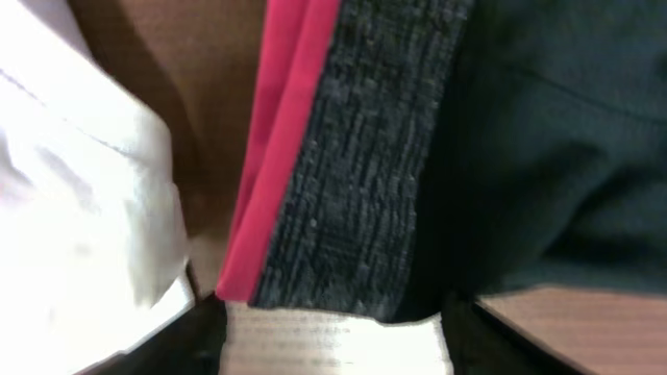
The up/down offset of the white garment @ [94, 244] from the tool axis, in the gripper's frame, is 2 centimetres up.
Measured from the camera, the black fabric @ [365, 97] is 9 centimetres away.
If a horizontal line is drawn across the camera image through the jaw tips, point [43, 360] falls below it.
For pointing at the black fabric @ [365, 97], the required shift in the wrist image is up.
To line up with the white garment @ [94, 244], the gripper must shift left.
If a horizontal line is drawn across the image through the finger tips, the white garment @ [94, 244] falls above it.
